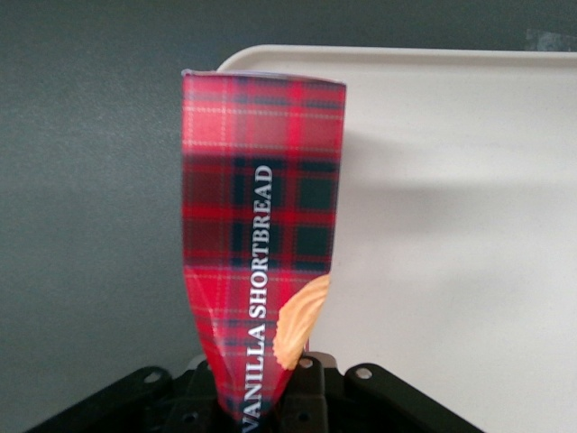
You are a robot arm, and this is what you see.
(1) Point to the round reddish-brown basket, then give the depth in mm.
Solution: I don't see any round reddish-brown basket in this image.
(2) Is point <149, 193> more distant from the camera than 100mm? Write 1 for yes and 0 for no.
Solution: 1
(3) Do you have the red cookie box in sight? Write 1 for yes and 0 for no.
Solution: 1
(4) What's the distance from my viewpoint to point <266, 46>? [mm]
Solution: 186mm.
